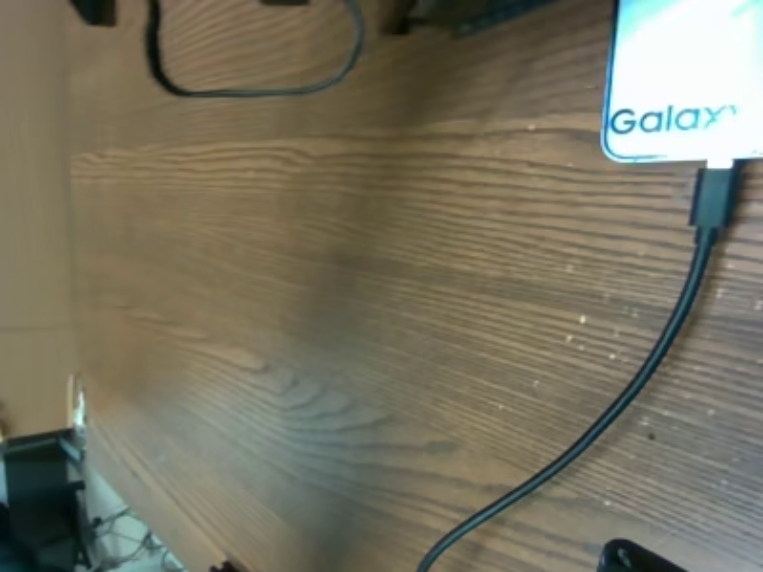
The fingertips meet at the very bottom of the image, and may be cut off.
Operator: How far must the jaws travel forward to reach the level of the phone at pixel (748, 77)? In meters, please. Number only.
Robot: 0.146
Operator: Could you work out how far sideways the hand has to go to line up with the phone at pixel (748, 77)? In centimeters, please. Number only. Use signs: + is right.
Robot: 14.6
